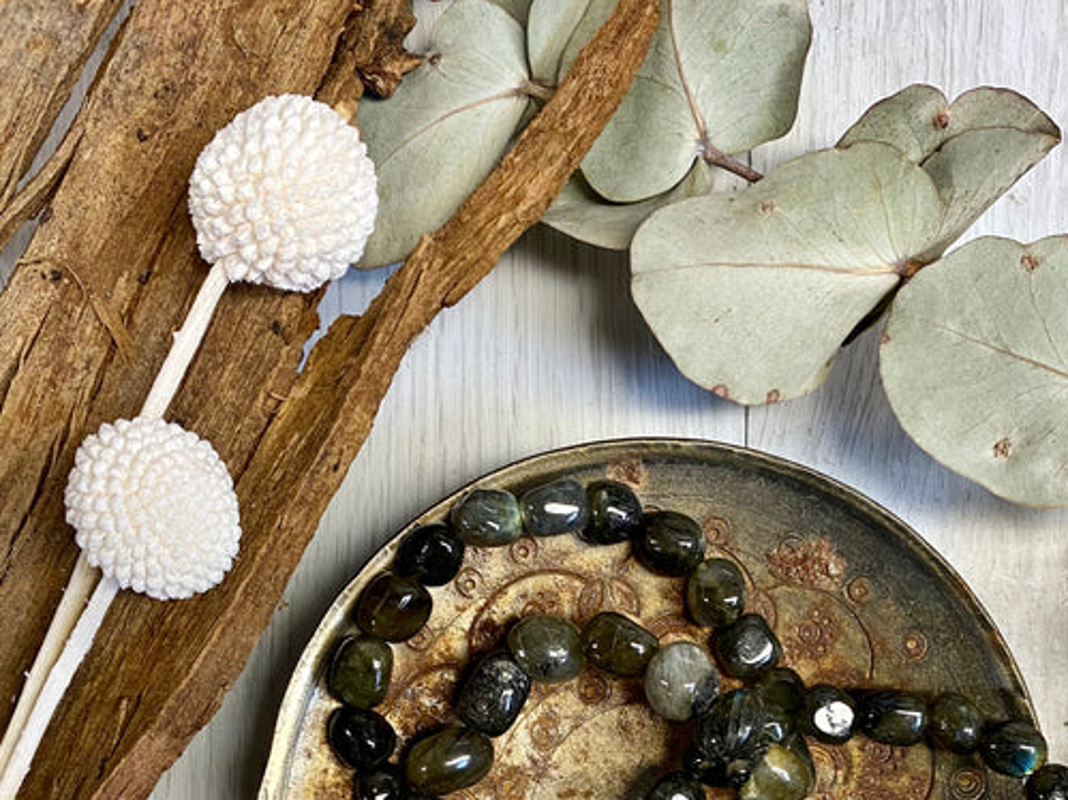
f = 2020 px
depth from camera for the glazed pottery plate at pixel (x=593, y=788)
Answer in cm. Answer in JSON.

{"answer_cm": 29.9}

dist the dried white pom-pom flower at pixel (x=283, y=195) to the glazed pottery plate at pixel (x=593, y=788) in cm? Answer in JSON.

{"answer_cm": 9.5}

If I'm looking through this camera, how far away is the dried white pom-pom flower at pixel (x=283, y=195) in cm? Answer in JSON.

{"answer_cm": 26.9}

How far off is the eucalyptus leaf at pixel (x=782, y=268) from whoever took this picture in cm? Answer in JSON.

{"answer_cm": 29.0}

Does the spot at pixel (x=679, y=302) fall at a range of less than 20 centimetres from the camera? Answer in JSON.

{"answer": false}

